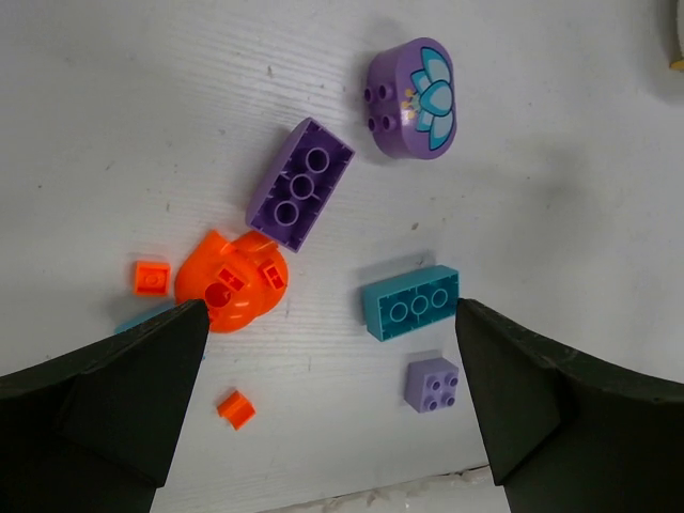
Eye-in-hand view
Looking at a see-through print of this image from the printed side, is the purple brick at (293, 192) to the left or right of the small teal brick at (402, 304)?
left

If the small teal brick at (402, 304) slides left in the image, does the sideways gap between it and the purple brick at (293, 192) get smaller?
yes

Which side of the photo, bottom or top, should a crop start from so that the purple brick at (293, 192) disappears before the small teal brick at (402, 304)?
top

